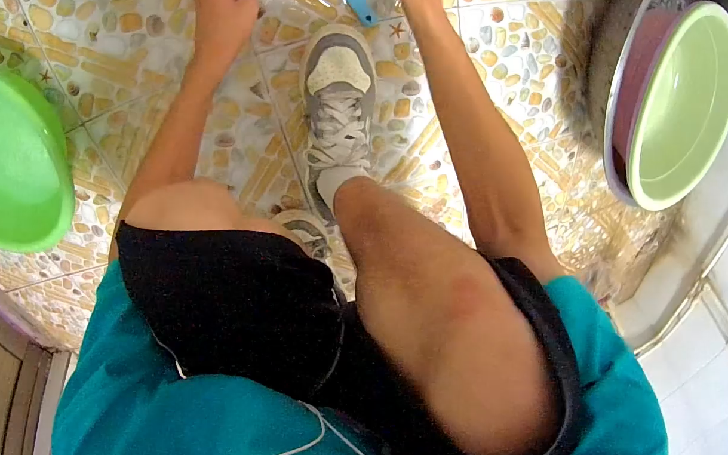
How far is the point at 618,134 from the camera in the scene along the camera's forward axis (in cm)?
51.6

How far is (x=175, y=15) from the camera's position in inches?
14.64

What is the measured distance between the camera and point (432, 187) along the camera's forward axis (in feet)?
2.20

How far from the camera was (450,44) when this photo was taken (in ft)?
1.01

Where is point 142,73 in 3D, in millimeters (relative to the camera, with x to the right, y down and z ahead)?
(-309, -215, 412)

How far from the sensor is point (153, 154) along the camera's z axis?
12.38 inches

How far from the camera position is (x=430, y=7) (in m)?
0.30

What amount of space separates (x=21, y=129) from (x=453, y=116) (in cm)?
58.8

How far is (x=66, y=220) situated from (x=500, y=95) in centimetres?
72.2

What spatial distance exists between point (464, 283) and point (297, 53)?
0.40m

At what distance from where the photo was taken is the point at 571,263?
39.13 inches

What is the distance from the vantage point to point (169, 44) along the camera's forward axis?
1.296 feet

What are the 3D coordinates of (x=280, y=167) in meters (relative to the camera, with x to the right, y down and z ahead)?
(-0.134, -0.097, 0.578)

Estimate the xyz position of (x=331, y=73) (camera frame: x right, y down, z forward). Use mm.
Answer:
(-38, -193, 431)

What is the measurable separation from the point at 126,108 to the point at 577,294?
1.963 ft

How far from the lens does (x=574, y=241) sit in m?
0.93
